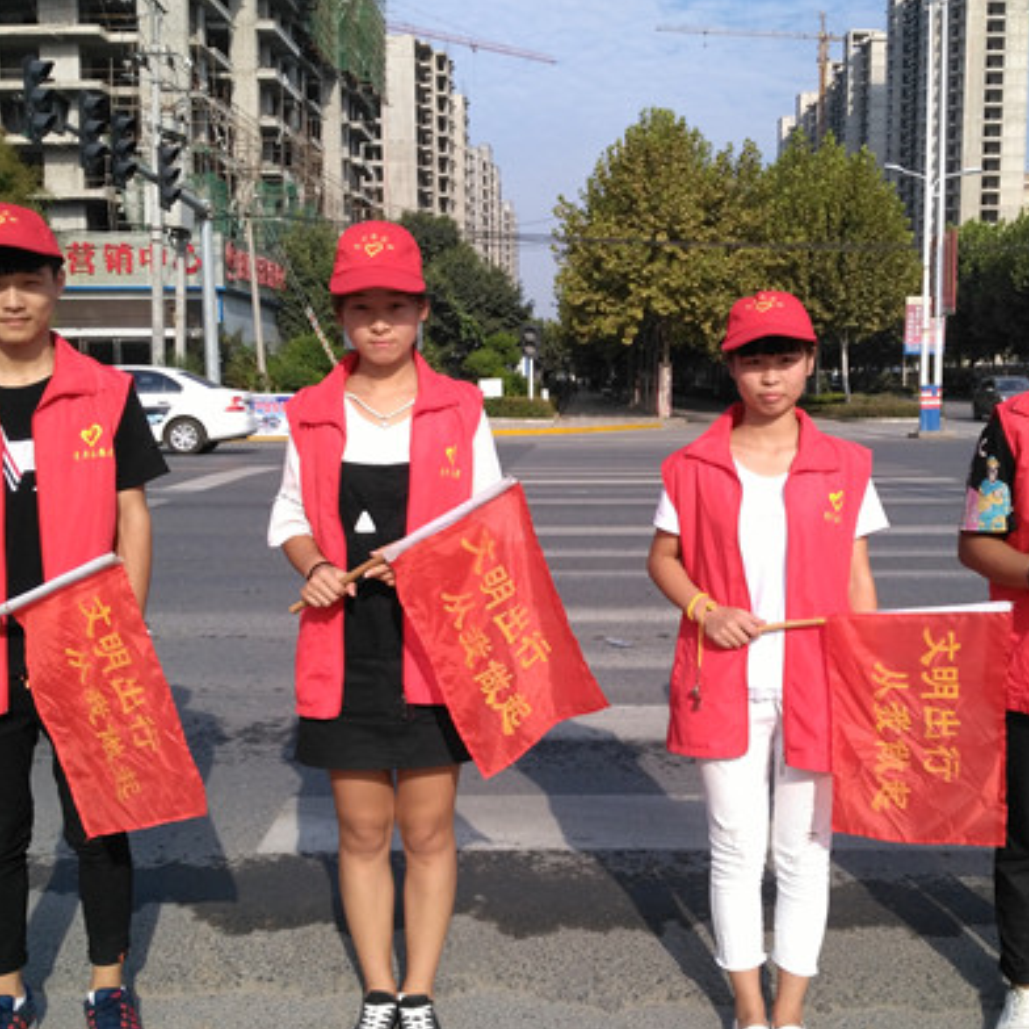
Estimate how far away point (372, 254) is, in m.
2.340
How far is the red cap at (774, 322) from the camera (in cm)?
251.1
